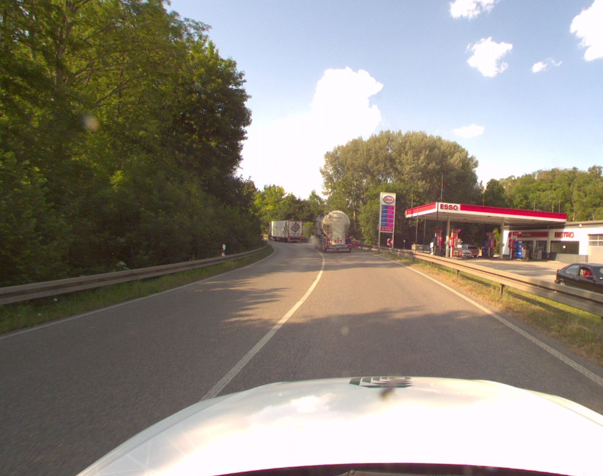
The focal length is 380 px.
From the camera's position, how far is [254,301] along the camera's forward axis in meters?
9.53

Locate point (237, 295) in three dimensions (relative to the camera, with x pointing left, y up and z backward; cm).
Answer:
(160, -151, -1063)

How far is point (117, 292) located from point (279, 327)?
5.99 meters

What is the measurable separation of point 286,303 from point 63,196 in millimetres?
11126

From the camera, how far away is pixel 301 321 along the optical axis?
705 cm

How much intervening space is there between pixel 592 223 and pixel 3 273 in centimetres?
4208

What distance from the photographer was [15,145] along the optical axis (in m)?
15.3

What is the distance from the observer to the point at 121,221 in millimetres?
16801

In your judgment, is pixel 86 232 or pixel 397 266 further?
pixel 397 266

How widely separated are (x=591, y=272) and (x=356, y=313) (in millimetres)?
10332

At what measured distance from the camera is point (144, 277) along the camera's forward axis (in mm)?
12377

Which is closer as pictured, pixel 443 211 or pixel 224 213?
pixel 224 213

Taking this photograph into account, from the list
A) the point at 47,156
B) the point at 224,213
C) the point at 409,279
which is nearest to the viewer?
the point at 409,279

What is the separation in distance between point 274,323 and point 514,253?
39384 mm

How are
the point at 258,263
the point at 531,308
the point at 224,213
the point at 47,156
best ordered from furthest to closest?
1. the point at 224,213
2. the point at 258,263
3. the point at 47,156
4. the point at 531,308

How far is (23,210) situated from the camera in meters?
9.91

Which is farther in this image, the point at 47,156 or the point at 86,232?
the point at 47,156

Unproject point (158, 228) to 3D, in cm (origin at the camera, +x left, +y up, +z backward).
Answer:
(545, 37, -1639)

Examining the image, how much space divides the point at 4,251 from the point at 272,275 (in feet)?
27.4

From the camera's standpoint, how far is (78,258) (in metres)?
14.3

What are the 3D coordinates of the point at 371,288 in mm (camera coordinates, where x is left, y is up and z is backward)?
(-2135, -1481, -10912)

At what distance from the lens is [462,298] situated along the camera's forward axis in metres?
8.61

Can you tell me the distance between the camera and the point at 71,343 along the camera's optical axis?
6.35 m
